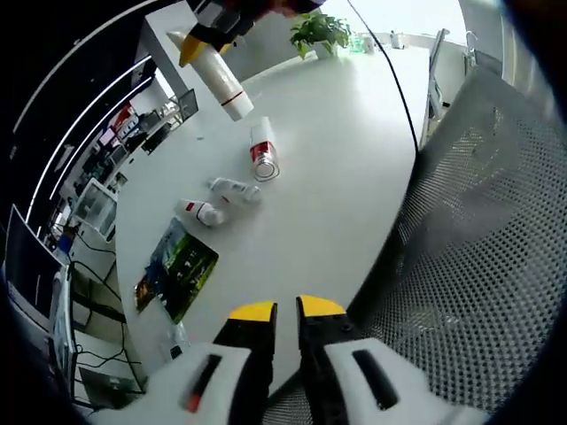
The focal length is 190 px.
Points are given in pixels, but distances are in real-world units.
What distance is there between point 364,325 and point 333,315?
0.077 meters

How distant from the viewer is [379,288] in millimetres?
143

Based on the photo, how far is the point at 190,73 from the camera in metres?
1.895

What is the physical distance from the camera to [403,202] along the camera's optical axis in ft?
0.590

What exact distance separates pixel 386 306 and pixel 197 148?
57.3 centimetres

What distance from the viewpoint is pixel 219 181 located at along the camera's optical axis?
0.267 metres

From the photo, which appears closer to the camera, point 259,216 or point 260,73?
point 259,216

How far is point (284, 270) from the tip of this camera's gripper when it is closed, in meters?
0.059

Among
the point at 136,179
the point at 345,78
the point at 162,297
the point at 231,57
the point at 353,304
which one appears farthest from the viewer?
the point at 231,57

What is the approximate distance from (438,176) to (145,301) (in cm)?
45.1

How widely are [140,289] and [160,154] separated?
684 mm

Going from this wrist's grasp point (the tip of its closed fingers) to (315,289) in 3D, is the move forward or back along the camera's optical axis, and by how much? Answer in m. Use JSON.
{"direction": "forward", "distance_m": 0.038}

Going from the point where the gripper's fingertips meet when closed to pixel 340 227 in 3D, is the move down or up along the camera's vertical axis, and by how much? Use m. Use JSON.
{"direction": "up", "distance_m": 0.035}

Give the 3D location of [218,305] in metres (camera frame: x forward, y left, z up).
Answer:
(0.182, 0.077, -0.104)

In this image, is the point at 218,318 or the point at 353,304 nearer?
the point at 353,304

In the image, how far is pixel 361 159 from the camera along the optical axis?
23.6 cm

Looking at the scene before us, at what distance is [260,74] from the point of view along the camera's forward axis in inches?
41.34

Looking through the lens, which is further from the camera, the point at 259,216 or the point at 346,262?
the point at 259,216

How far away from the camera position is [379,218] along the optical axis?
0.180 metres

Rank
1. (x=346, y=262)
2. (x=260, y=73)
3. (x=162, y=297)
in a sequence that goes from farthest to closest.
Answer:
(x=260, y=73) > (x=162, y=297) > (x=346, y=262)

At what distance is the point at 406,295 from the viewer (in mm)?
127

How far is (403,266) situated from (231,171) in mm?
305

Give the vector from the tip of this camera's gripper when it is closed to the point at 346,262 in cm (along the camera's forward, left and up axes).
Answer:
(4.2, -5.9, 0.4)

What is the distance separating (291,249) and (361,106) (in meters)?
0.330

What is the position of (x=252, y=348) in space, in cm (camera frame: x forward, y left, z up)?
(6.0, 1.4, -5.4)

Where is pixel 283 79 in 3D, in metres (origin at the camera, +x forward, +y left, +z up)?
(0.697, 0.018, 0.612)

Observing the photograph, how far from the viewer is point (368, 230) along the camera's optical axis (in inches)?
6.95
